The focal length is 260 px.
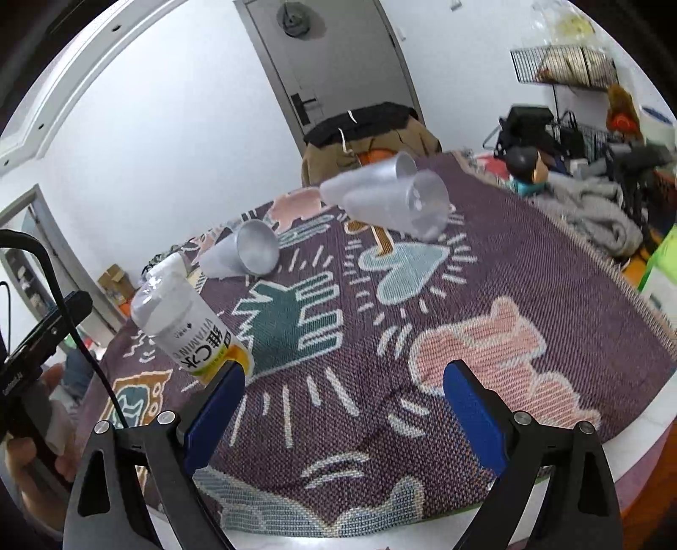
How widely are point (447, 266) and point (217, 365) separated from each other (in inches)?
9.93

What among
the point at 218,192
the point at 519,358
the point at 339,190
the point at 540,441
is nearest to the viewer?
the point at 540,441

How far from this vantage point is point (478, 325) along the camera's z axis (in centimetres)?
19.4

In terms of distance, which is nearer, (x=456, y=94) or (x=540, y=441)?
(x=540, y=441)

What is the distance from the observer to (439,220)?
1.021 ft

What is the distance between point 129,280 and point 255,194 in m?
1.68

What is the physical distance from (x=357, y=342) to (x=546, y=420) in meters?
0.17

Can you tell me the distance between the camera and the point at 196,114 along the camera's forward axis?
127.4 centimetres

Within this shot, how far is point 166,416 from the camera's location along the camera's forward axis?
66 mm

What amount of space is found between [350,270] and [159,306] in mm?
222

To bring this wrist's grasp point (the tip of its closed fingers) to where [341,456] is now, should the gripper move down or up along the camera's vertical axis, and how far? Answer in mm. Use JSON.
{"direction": "down", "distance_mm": 80}

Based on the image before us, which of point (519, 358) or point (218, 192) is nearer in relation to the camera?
point (519, 358)

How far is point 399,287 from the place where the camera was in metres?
0.27

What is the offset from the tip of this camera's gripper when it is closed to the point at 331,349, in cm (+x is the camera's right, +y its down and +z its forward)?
(-1.1, 1.7, 10.5)

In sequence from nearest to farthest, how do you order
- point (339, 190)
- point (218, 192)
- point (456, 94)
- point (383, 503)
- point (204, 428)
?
point (204, 428) < point (383, 503) < point (339, 190) < point (456, 94) < point (218, 192)

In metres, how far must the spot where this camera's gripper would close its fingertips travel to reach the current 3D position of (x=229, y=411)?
0.06

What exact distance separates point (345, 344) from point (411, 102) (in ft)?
5.99

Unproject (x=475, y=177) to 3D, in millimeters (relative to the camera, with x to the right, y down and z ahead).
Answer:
(252, -214, 414)

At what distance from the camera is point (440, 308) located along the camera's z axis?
0.23 meters

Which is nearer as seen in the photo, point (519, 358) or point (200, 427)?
point (200, 427)

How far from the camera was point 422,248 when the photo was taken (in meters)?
0.31

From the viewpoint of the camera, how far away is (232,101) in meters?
1.27

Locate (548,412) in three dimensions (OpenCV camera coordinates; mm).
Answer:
(140, 83, 122)

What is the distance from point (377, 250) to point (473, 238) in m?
0.13

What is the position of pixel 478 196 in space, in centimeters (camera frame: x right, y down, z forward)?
(21.8, -15.2, 35.8)

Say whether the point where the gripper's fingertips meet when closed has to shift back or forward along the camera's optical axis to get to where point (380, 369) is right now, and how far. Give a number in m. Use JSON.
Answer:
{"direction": "forward", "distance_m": 0.074}

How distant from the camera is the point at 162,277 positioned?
0.572ft
